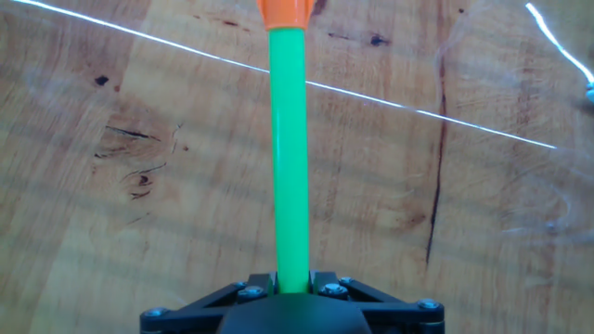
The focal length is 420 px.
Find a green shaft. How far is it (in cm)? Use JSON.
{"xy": [285, 38], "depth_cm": 13.9}
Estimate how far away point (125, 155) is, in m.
0.33
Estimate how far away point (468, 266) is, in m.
0.33
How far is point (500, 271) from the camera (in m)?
0.34
